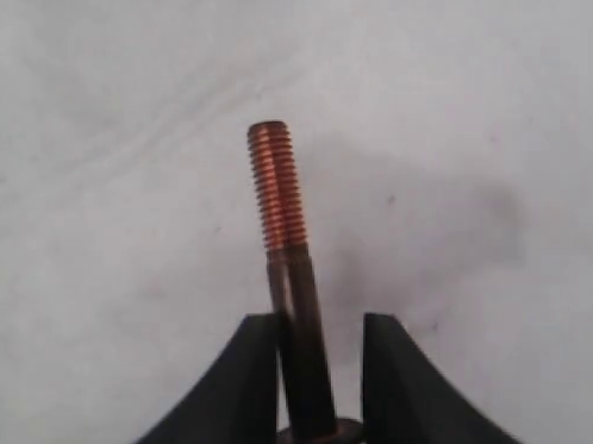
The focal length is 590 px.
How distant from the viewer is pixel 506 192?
0.175 metres

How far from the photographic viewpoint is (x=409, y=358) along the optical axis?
0.096m

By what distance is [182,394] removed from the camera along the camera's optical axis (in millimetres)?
154

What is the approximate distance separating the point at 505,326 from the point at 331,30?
10.0 centimetres

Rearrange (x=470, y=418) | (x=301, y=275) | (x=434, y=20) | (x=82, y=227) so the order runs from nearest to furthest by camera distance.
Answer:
(x=470, y=418), (x=301, y=275), (x=82, y=227), (x=434, y=20)

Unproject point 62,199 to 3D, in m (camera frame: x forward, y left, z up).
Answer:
(0.150, 0.059, 0.006)

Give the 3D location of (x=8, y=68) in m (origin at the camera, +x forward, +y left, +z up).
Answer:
(0.148, 0.071, 0.038)

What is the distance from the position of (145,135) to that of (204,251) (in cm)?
3.4

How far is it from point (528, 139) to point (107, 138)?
0.121 m

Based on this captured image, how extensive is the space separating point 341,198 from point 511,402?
0.254 ft

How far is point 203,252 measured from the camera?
156 mm

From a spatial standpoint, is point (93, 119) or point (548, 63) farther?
point (548, 63)

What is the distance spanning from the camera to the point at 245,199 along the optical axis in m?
0.159

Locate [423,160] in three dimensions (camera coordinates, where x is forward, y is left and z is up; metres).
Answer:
(0.170, -0.037, 0.018)

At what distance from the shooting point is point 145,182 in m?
0.154

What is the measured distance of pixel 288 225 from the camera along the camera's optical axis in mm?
118

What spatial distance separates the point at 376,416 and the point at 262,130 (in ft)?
0.194

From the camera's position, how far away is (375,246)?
166 millimetres

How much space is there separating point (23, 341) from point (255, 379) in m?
0.083

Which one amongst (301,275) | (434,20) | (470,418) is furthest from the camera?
(434,20)

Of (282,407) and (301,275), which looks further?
(282,407)

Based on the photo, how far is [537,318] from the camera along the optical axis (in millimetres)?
175

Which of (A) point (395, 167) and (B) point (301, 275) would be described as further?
(A) point (395, 167)
